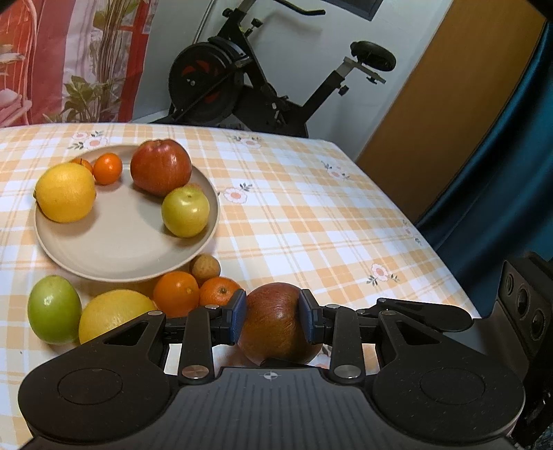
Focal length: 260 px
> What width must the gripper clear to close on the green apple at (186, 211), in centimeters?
Looks like 5 centimeters.
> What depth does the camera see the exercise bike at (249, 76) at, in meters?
The camera is 1.07 meters from the exercise bike at (249, 76).
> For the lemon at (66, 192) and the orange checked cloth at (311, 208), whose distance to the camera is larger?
My answer is the orange checked cloth.
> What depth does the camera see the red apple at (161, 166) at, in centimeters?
Estimated at 24 centimeters.
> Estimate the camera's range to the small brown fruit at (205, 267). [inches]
I'd estimate 8 inches.
